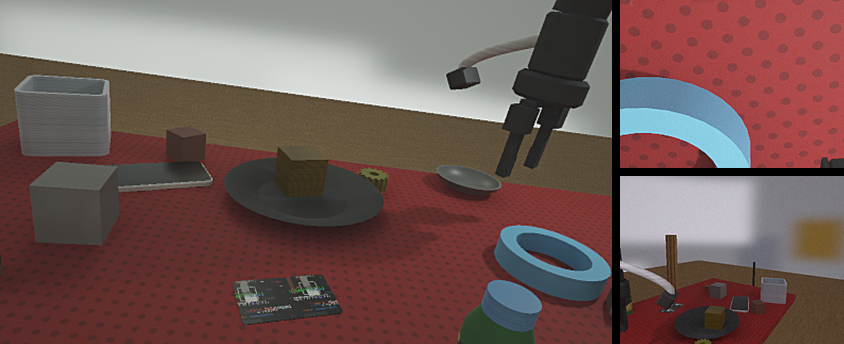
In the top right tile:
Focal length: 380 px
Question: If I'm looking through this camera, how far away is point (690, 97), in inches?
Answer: 7.9 in.

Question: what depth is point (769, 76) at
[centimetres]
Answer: 20.4 cm.

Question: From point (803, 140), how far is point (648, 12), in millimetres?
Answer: 121 mm.

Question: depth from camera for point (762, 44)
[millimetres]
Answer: 191 mm.

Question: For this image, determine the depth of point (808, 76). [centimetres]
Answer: 20.3 cm.

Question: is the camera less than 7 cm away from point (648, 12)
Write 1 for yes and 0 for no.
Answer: 0

